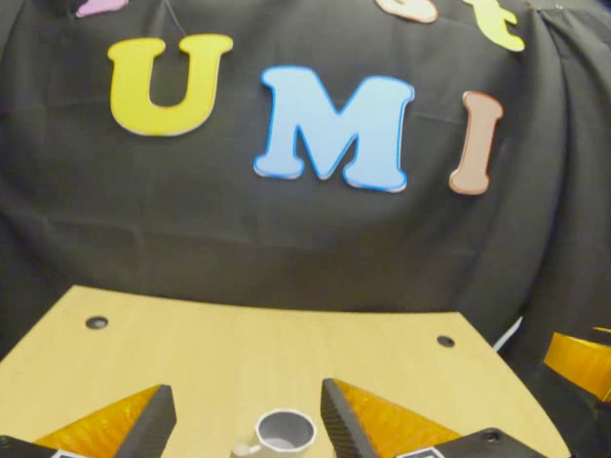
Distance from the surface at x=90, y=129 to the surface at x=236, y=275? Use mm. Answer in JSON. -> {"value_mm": 652}
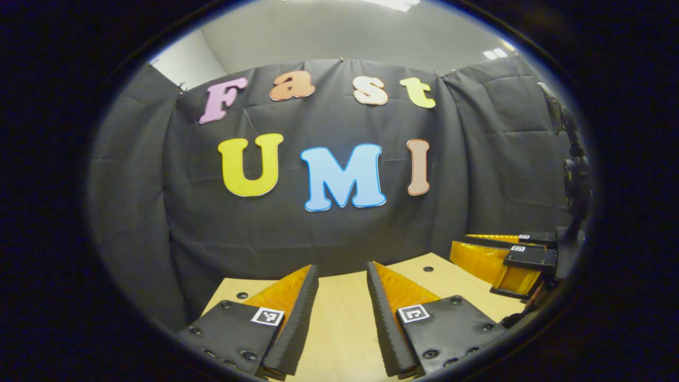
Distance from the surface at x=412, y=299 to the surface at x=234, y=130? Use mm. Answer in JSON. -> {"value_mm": 715}
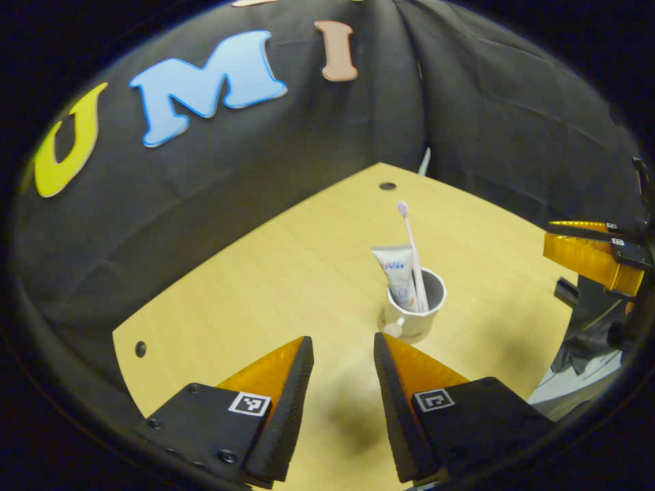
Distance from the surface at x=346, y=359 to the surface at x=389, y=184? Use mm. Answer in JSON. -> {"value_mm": 596}
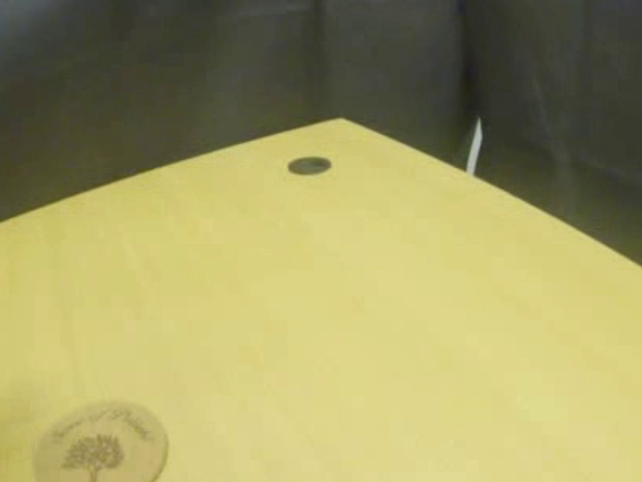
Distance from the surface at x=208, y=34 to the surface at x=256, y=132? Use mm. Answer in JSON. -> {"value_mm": 193}
